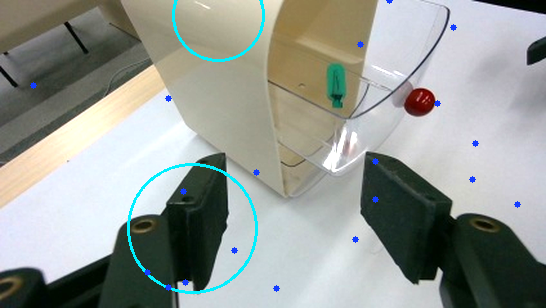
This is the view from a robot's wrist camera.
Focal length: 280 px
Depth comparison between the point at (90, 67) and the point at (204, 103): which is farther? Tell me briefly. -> It's the point at (90, 67).
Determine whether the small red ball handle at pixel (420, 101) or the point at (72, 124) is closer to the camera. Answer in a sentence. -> The nearer one is the small red ball handle at pixel (420, 101).
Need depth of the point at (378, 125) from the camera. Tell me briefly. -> It's about 16.3 cm away.
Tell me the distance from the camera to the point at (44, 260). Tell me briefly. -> Its depth is about 28.0 cm.
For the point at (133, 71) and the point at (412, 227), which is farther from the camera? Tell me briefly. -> The point at (133, 71) is the farther one.
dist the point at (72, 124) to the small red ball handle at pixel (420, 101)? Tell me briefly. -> Somewhere around 47.4 cm.
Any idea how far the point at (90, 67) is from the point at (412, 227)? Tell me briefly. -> Looks like 209.3 cm.
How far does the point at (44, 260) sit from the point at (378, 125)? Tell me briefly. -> Straight line: 33.9 cm.
